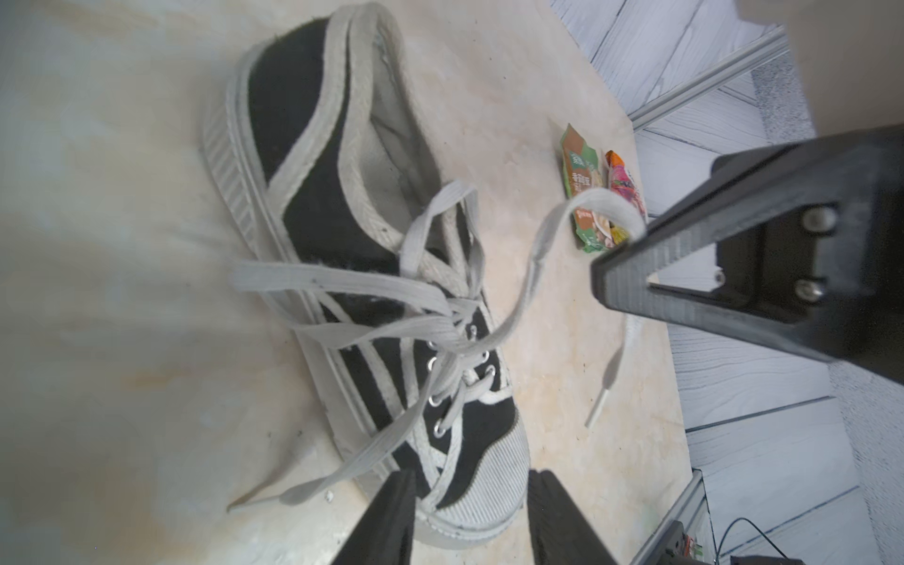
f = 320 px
The green packet at pixel (582, 173) — how far ahead of the fingertips along the approach axis?
[A] 7.8 inches
[B] 14.3 inches
Answer: B
How far is the shoe at pixel (356, 228) displaced vertically from the end effector's aim, in the end effector frame?
[A] down by 2.4 inches
[B] up by 2.4 inches
Answer: B
Would moving the gripper 3 inches in its pointing direction leave it still before the shoe at pixel (356, 228)?
[A] No
[B] Yes
Answer: A
Which direction and how far sideways to align the fingertips with the green packet at pixel (582, 173)?
[A] left by 5.9 inches
[B] right by 5.9 inches
Answer: B
Relative to my gripper, is the shoe at pixel (356, 228) on the left or the right?
[A] right
[B] left
Answer: B
